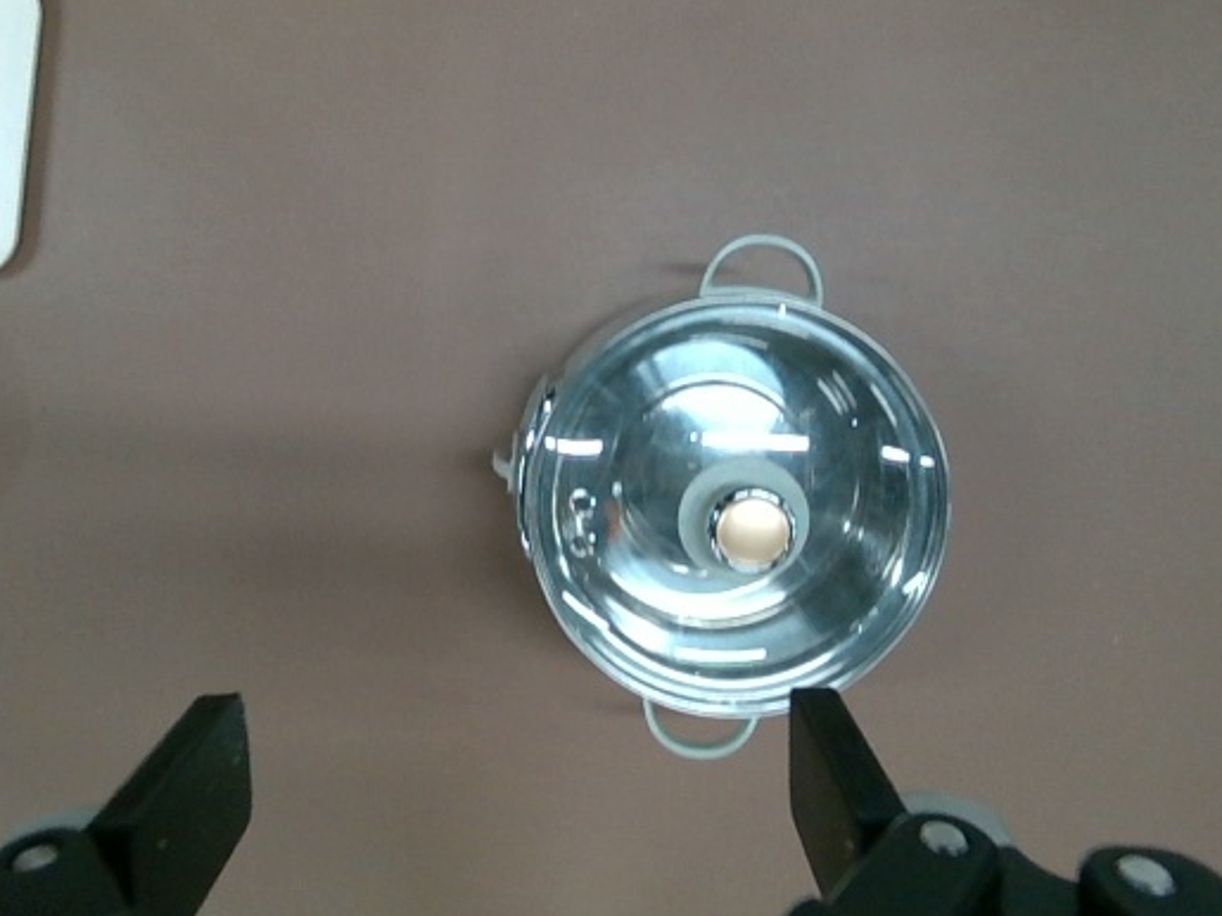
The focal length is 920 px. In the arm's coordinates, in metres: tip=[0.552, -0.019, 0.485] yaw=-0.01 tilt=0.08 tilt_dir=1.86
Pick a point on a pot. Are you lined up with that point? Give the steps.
Pot: at (724, 475)
Spot straight below the gripper: (572, 445)
Gap right in the image ~ 0.083 m
Gap up in the image ~ -0.008 m
Image right, in the arm's axes = (cos(yaw), sin(yaw)) = (cos(-0.01), sin(-0.01)) = (1.000, -0.010)
Image up, in the arm's axes = (-sin(yaw), cos(yaw)) = (0.010, 1.000)
Move = gap right * image right + gap up * image up = 0.083 * (1.000, -0.010) + (-0.008) * (0.010, 1.000) = (0.083, -0.009) m
Target = tip + move = (0.552, -0.019) + (0.083, -0.009) = (0.635, -0.028) m
Length of the move = sqrt(0.083**2 + (-0.009)**2) = 0.083 m
Lined up (within 0.02 m)? 0.083 >= 0.02, so no
